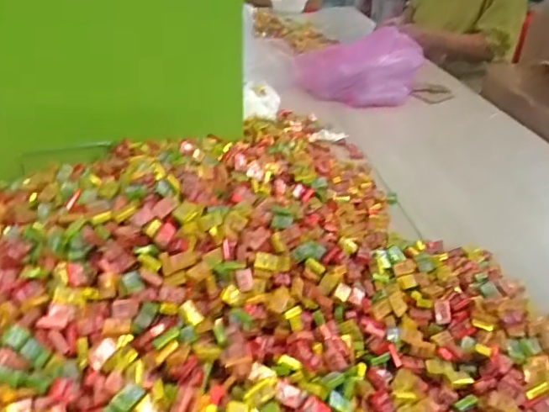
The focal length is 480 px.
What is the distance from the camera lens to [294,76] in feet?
4.592

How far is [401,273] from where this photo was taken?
654mm

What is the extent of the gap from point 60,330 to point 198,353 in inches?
5.34

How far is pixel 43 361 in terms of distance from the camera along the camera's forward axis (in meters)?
0.451

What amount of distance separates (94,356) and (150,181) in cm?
22.8

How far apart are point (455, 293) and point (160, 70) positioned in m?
0.660

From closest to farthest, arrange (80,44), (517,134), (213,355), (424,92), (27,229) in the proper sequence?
(213,355)
(27,229)
(80,44)
(517,134)
(424,92)

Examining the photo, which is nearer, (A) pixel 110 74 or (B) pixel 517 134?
(A) pixel 110 74

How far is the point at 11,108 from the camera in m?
0.898

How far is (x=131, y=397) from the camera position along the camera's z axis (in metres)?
0.413

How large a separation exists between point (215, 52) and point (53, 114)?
334mm

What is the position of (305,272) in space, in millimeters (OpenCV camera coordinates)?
(39, 84, 610)

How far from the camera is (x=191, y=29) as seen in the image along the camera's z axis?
0.896 m

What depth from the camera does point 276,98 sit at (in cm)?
111.8

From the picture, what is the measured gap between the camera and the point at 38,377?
0.432m

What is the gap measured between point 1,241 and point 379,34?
1222 mm

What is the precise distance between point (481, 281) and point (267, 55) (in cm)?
97.9

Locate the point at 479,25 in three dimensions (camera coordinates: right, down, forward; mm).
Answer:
(807, -709, 1904)

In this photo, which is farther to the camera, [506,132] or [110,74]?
[506,132]

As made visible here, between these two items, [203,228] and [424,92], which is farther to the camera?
[424,92]

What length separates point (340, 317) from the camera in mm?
581

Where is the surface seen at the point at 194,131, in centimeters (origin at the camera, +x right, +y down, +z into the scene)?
(-15.9, -14.8, 96.2)

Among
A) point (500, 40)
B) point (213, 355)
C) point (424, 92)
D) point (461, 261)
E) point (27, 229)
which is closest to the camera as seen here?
point (213, 355)
